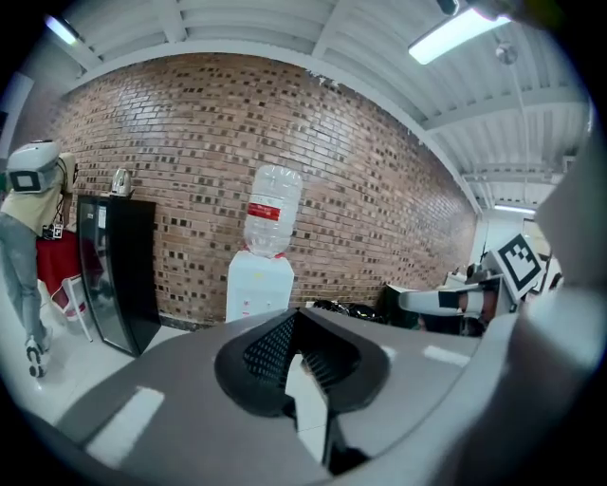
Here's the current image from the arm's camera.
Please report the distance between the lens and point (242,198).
Estimated at 89.3 cm.
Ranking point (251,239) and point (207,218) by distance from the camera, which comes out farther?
Looks like point (207,218).
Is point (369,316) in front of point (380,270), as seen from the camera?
Yes
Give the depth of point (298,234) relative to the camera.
The depth is 105.3 cm.
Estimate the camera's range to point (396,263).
Roughly 143.6 cm from the viewpoint.
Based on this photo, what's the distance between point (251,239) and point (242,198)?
I'd say 41.0 cm.
